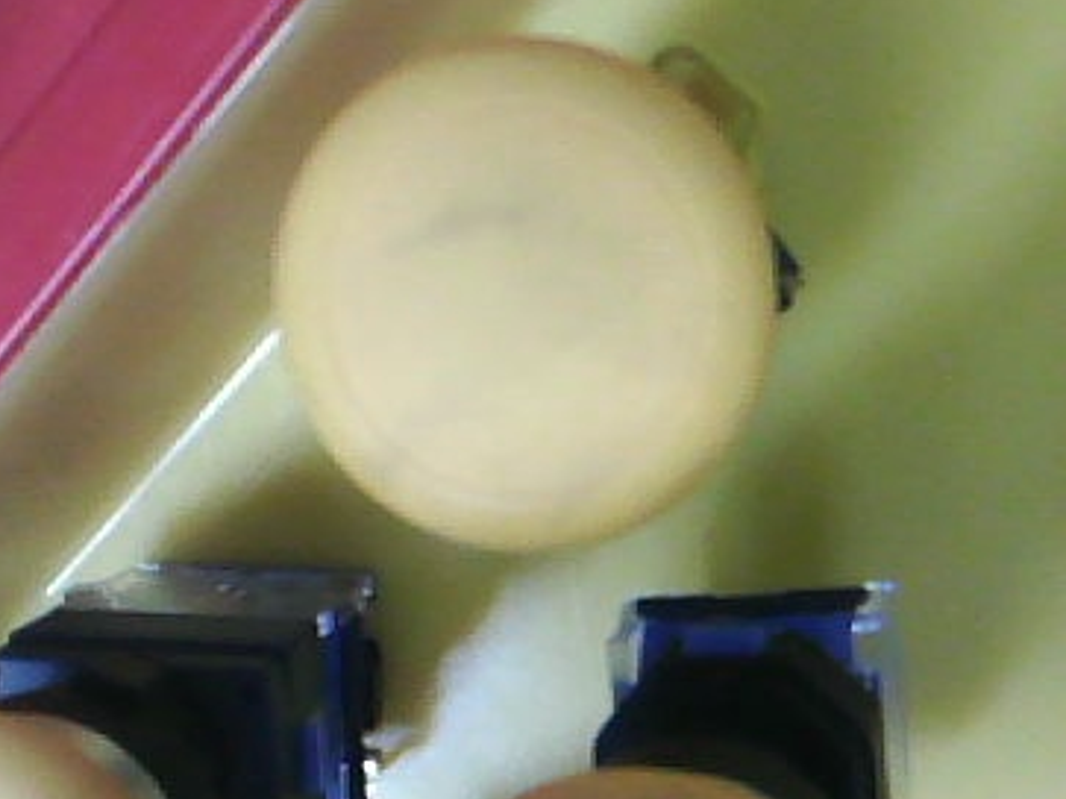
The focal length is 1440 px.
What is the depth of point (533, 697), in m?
0.20
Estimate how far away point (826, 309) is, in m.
0.18
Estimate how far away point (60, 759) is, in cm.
12.2
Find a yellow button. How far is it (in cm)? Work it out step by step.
Pixel: (524, 295)
Opposite edges: (471, 48), (584, 538)
Size in the image = sqrt((584 - 471)**2 + (538 - 48)**2) = 503 px
Physical size ~ 3.7 cm
Depth = focal length * physical size / size in the image = 1440 * 3.7 / 503 = 10.6 cm
